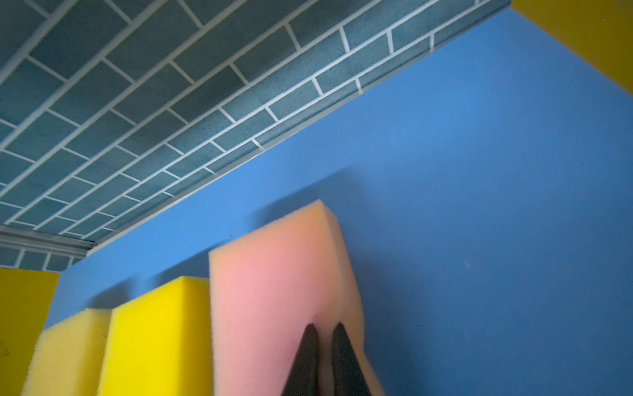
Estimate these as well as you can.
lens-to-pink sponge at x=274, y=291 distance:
10.1 centimeters
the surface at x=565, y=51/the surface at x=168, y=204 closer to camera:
the surface at x=565, y=51
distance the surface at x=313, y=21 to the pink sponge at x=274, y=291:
32.8 centimeters
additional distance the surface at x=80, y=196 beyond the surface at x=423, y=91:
31.2 centimeters
